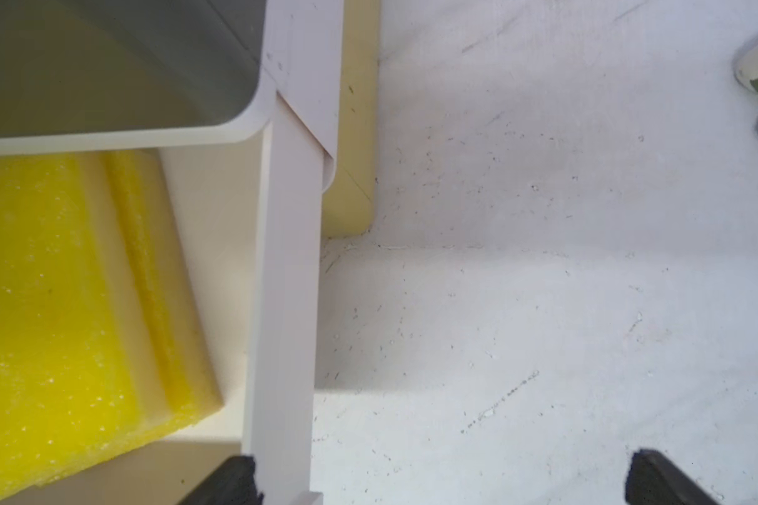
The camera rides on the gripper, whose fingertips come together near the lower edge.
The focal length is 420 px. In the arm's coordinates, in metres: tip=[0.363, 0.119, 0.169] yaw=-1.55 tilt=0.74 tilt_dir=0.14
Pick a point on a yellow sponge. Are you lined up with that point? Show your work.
Yellow sponge: at (64, 365)
Spot straight below the gripper: (469, 405)
Error right in the picture ≈ -0.135 m
Error up in the picture ≈ 0.021 m
Picture right, in the arm's axes = (cos(yaw), sin(yaw)) = (cos(-1.55), sin(-1.55)) = (0.021, -1.000)
Picture up, in the arm's axes = (-sin(yaw), cos(yaw)) = (1.000, 0.021)
Move = error right * picture right + error up * picture up = -0.135 * (0.021, -1.000) + 0.021 * (1.000, 0.021) = (0.018, 0.135) m
Target = tip + move = (0.363, 0.119) + (0.018, 0.135) = (0.381, 0.254) m
Length of the move = sqrt(0.018^2 + 0.135^2) = 0.136 m
Lined up (within 0.02 m)? 0.136 >= 0.02, so no
